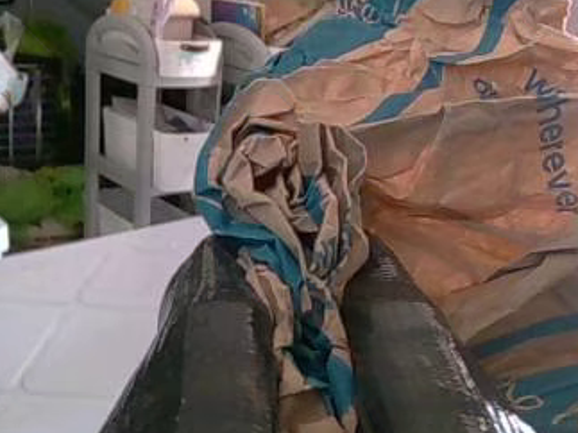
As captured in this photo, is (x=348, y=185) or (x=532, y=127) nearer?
(x=348, y=185)

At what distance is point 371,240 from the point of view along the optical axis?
0.087 m

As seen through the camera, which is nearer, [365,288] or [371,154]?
[365,288]

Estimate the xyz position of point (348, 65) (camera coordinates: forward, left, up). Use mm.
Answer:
(109, -9, 23)

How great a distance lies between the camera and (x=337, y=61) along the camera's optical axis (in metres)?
0.110

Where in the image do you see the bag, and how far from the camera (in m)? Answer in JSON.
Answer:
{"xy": [491, 190], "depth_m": 0.112}

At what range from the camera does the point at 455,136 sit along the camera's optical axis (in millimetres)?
110

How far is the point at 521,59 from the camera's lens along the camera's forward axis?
4.53 inches

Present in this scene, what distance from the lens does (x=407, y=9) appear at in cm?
12.5

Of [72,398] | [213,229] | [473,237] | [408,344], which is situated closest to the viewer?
[408,344]

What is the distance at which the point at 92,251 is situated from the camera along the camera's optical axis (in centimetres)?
55.2

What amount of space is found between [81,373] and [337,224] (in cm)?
33.5

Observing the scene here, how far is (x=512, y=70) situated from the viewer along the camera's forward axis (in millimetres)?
114

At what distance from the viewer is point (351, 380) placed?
0.066 meters

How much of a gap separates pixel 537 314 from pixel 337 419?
59 mm

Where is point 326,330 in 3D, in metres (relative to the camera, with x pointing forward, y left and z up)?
(0.069, -0.003, -0.011)

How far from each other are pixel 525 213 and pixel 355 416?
0.196 ft
